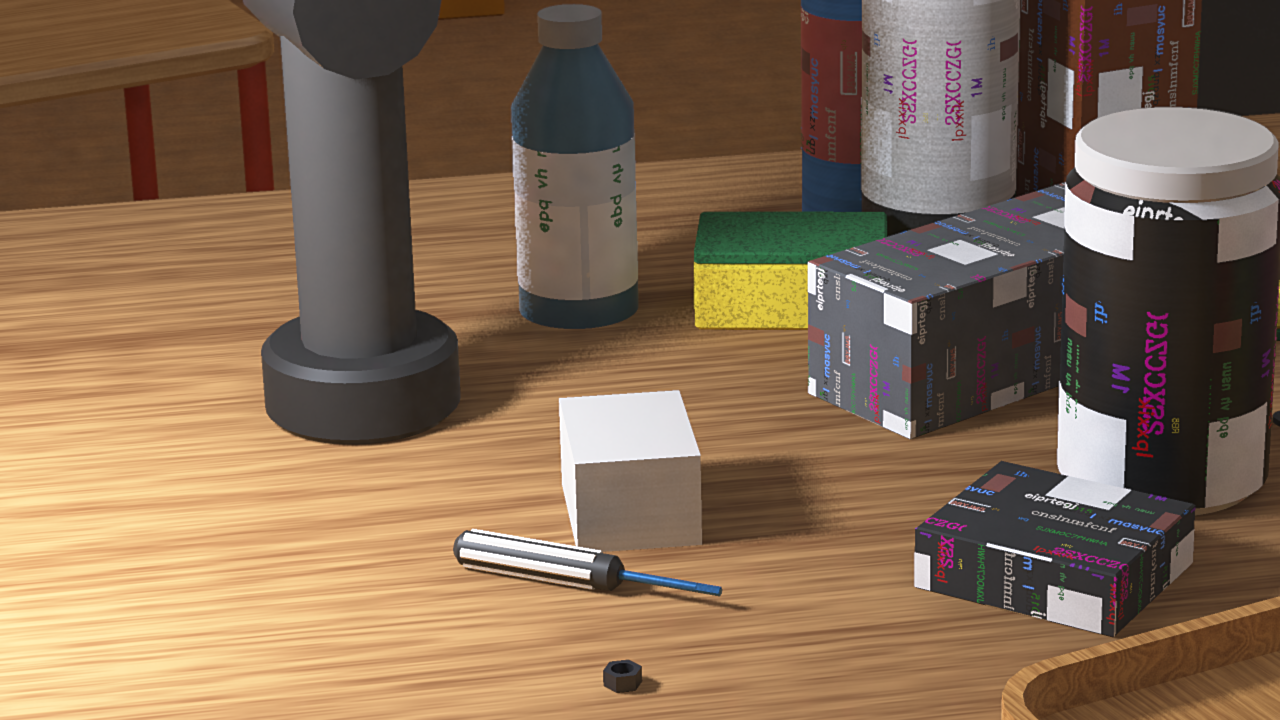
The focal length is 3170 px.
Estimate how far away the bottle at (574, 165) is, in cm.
149.3
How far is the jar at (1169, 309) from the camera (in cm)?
130.7
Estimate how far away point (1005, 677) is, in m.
1.180
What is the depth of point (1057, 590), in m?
1.213
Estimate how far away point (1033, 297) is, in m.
1.406
